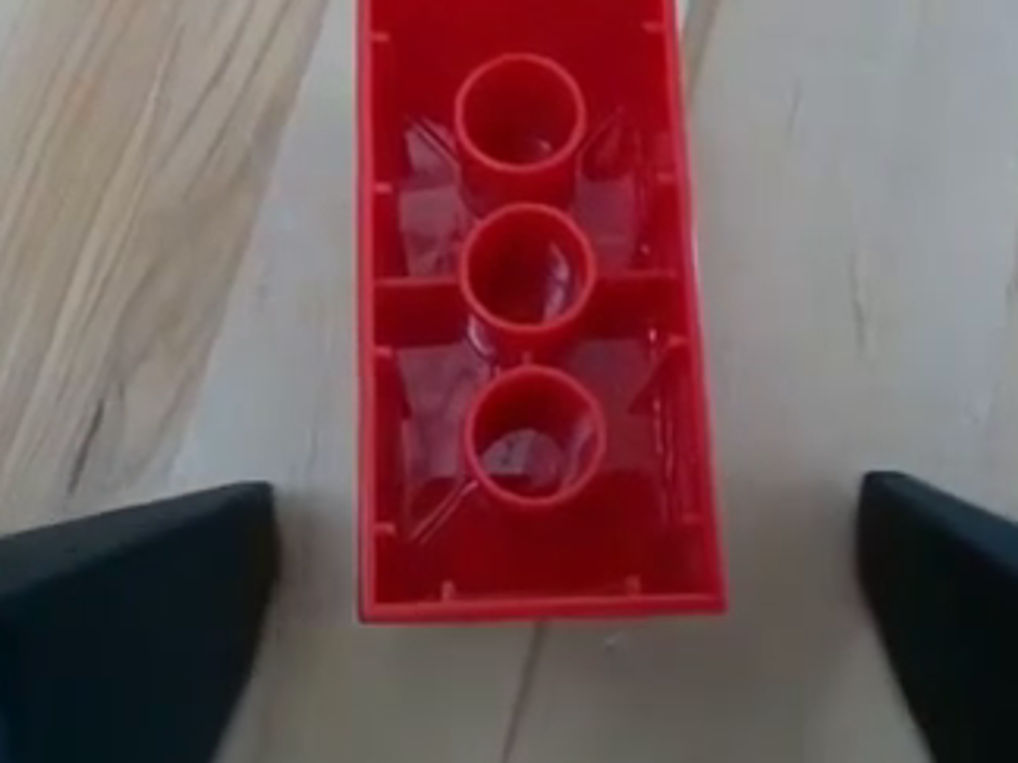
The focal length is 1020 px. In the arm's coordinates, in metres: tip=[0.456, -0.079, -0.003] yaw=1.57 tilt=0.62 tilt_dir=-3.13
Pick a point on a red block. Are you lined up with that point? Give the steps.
Red block: pixel (529, 290)
Going straight down, the gripper lands at: (556, 524)
Gap right in the picture ≈ -0.003 m
Gap up in the picture ≈ 0.020 m
Picture right, in the arm's axes = (cos(yaw), sin(yaw)) = (cos(1.57), sin(1.57)) = (0.001, 1.000)
Picture up, in the arm's axes = (-sin(yaw), cos(yaw)) = (-1.000, 0.001)
Move = gap right × picture right + gap up × picture up = -0.003 × (0.001, 1.000) + 0.020 × (-1.000, 0.001) = (-0.020, -0.003) m
Target = tip + move = (0.456, -0.079) + (-0.020, -0.003) = (0.436, -0.082) m
Distance to move = √((-0.020)² + (-0.003)²) = 0.02022 m
Lined up (within 0.02 m)? 0.02022 ≥ 0.02, so no
